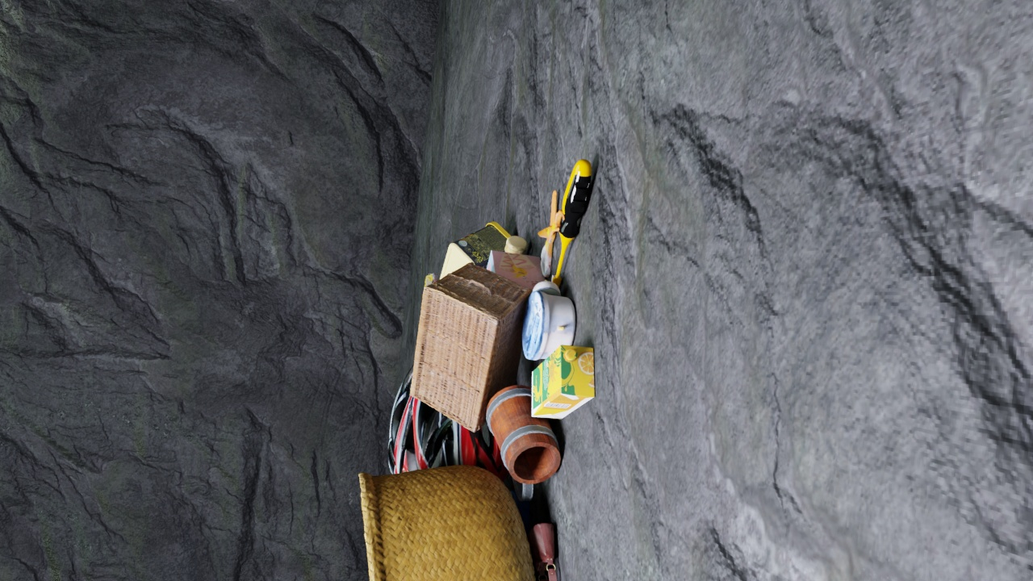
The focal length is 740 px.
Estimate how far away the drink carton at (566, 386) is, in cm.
88.4
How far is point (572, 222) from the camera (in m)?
0.939
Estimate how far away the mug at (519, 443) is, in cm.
95.9
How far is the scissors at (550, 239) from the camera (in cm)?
105.5
